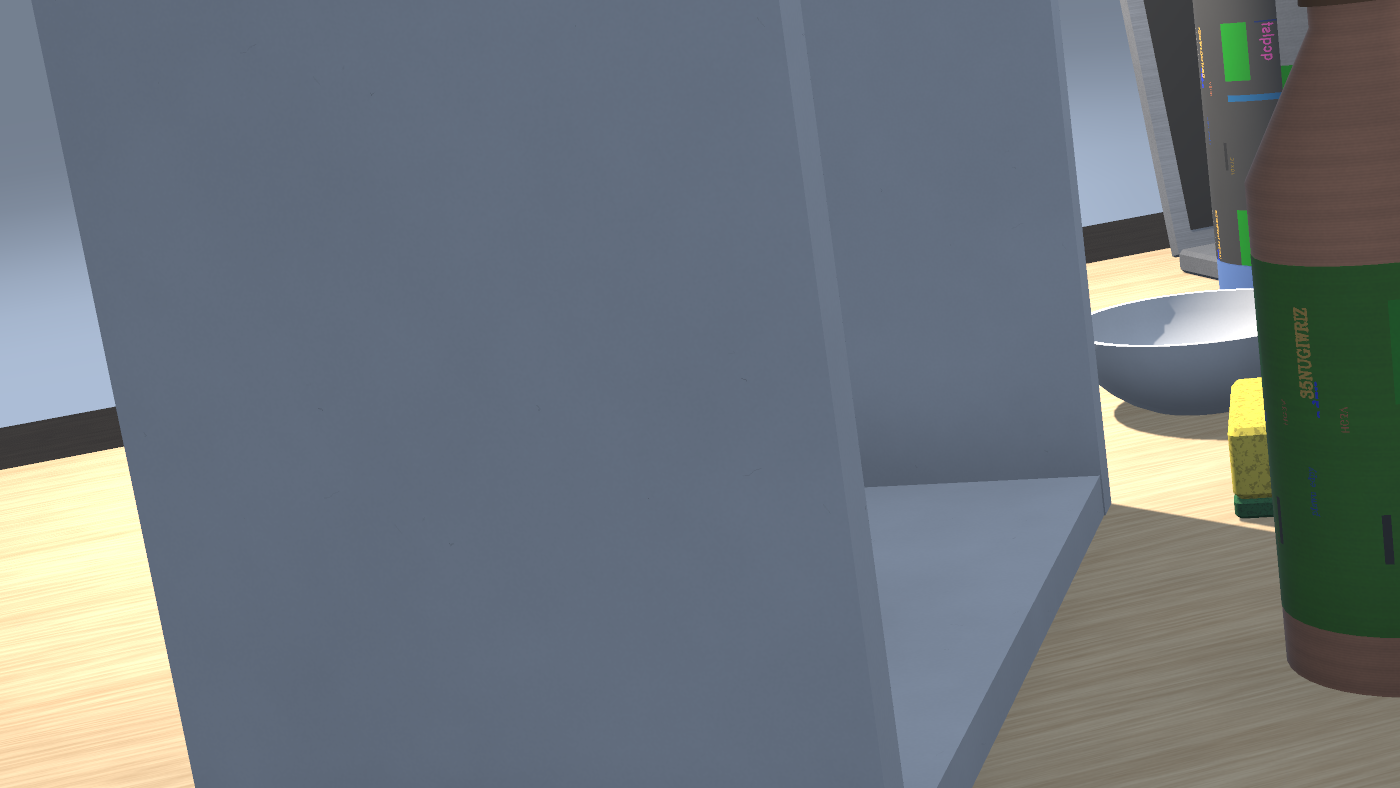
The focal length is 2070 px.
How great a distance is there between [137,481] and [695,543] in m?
0.127

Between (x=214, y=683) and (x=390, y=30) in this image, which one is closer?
(x=390, y=30)

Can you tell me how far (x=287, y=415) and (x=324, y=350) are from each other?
0.68 inches

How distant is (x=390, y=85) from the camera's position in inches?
15.93

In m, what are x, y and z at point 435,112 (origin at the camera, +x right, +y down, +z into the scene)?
(-0.051, -0.055, 0.403)

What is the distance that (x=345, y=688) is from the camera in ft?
1.452

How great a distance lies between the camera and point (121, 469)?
964 mm

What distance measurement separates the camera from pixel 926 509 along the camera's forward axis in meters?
0.658

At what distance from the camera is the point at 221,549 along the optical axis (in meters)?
0.444

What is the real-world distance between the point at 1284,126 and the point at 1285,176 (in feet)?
0.044

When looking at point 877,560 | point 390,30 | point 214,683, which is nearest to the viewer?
point 390,30

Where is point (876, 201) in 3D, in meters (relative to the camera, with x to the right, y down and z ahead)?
(0.057, -0.062, 0.669)

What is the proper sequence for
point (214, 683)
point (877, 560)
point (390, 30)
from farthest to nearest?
point (877, 560) > point (214, 683) > point (390, 30)

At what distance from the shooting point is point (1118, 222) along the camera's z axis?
537.5 centimetres

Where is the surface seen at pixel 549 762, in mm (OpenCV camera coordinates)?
(-31, 77, 431)

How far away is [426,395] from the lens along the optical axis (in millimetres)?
419

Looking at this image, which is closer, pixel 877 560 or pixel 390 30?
pixel 390 30

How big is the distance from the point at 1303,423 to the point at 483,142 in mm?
213

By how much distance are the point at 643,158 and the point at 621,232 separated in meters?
0.015

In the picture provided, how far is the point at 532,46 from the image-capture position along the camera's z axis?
0.393 m

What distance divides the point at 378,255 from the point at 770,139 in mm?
86

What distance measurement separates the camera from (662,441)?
40.4 centimetres

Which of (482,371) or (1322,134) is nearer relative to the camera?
(482,371)
